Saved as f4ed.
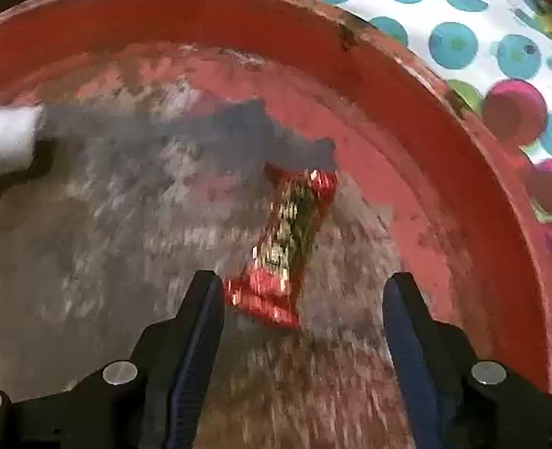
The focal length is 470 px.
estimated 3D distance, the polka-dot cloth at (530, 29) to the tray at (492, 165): 10.1 centimetres
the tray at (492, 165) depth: 15.3 centimetres
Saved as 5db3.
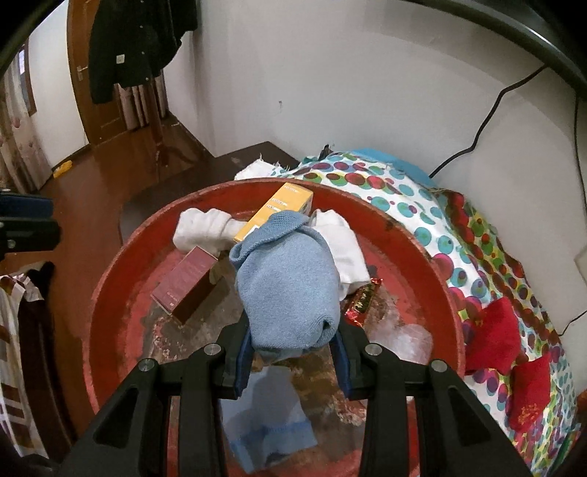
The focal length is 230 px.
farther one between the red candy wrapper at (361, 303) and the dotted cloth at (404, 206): the dotted cloth
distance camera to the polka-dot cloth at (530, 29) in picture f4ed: 19.5 centimetres
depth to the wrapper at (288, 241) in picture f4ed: 16.5 centimetres
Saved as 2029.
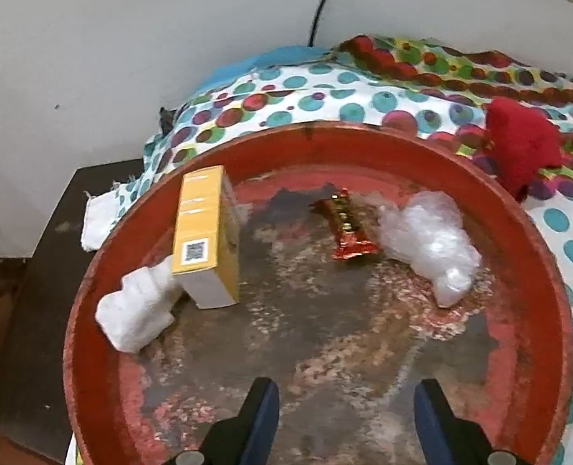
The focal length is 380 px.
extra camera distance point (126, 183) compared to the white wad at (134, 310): 37.0 centimetres
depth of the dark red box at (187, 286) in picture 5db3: 16.4 centimetres
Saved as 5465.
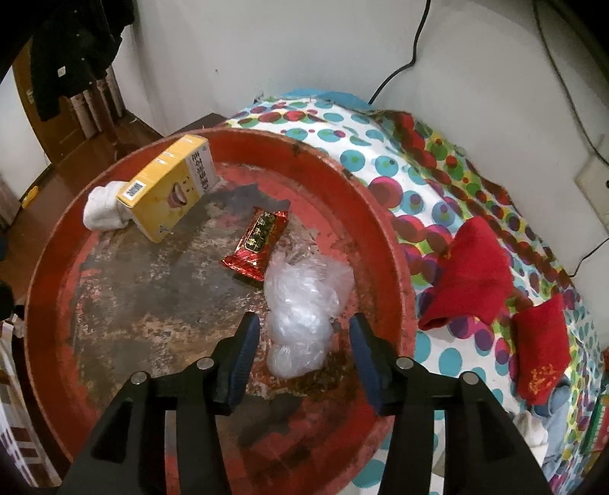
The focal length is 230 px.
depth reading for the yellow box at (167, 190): 15.5 centimetres
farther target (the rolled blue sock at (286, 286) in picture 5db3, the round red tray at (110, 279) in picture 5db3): the round red tray
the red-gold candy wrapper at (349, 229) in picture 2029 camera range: 25.7 centimetres
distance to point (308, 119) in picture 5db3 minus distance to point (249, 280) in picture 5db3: 38.1 centimetres
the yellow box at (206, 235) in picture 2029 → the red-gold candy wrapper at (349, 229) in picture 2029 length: 9.5 centimetres
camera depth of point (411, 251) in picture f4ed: 18.2 centimetres
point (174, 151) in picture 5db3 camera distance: 115.2 centimetres
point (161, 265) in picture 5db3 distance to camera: 20.4 centimetres
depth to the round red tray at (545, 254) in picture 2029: 19.6 centimetres
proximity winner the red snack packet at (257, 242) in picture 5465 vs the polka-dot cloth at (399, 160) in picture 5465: the red snack packet
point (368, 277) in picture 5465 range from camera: 16.1 centimetres
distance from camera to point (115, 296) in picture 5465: 14.6 centimetres
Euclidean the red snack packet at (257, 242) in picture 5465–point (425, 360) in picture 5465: 14.7 centimetres
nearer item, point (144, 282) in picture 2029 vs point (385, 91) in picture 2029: point (144, 282) in picture 2029
